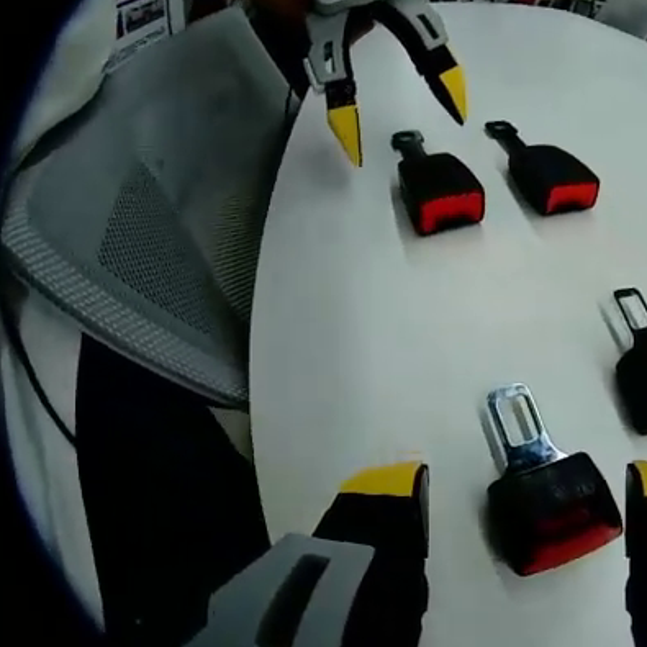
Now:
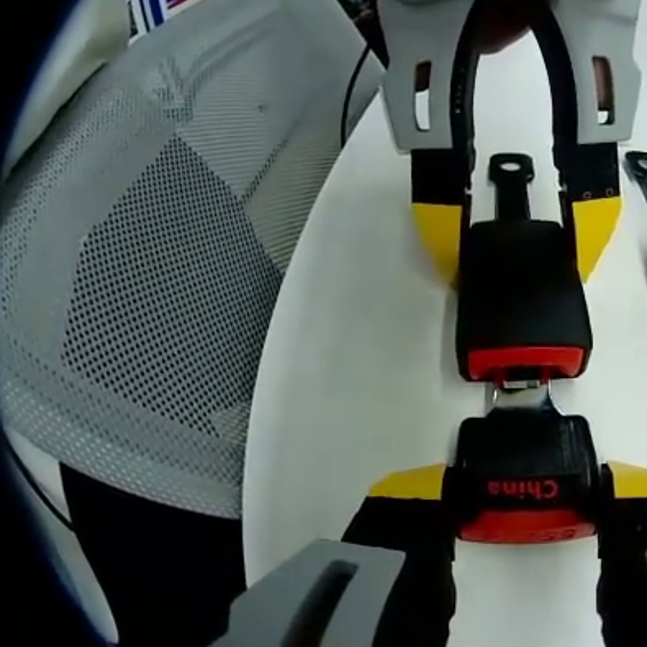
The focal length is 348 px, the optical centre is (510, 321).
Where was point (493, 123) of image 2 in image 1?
[393, 118]
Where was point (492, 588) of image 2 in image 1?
[446, 351]
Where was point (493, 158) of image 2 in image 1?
[394, 135]
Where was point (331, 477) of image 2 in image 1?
[324, 313]
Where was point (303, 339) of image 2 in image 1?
[290, 248]
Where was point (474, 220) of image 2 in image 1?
[392, 170]
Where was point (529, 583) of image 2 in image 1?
[471, 343]
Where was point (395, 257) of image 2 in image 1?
[345, 196]
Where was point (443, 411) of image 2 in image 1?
[393, 259]
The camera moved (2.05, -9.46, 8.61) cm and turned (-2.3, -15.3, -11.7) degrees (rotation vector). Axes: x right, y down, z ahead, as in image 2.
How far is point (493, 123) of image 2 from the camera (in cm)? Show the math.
In image 1: (393, 118)
Lens distortion: too large to triangulate
Depth ≈ 24.4 cm
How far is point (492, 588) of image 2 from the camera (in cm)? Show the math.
In image 1: (446, 351)
Lens distortion: too large to triangulate
Depth ≈ 10.3 cm
